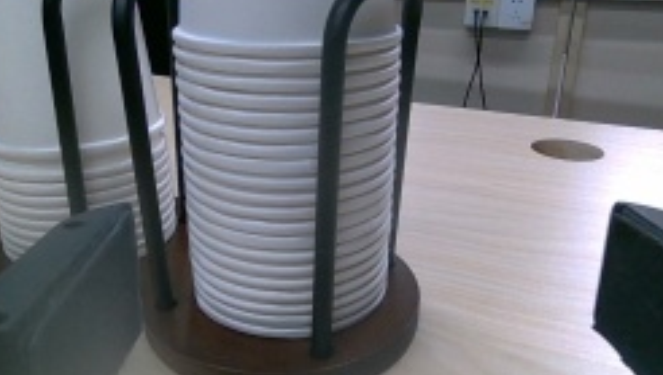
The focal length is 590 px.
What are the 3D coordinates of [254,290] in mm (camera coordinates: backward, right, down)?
(-191, -25, 34)

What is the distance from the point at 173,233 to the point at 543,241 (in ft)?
0.59

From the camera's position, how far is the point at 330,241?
6.88 inches

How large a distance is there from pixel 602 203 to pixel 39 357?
0.33 metres

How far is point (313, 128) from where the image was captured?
172 millimetres

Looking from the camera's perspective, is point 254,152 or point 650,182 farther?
point 650,182

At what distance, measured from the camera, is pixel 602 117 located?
1.58m

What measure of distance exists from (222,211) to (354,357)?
64 mm

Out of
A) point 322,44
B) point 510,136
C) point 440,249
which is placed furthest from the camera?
point 510,136

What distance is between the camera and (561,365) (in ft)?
0.67

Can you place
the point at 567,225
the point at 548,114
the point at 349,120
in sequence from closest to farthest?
the point at 349,120 < the point at 567,225 < the point at 548,114

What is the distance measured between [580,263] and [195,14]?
0.673 feet

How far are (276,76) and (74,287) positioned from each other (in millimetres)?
101

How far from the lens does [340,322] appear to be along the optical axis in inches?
7.95

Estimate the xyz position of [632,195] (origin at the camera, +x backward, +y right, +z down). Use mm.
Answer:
(-346, 176, 5)

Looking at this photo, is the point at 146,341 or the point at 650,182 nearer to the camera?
the point at 146,341

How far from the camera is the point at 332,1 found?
16.3cm

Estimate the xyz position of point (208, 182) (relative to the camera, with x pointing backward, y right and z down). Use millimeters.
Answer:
(-184, -39, -2)

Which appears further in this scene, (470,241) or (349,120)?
(470,241)

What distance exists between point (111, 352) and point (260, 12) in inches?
4.04

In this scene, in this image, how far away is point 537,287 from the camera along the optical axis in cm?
25.3

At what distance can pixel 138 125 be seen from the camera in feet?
0.61

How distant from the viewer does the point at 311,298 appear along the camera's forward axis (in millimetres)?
193
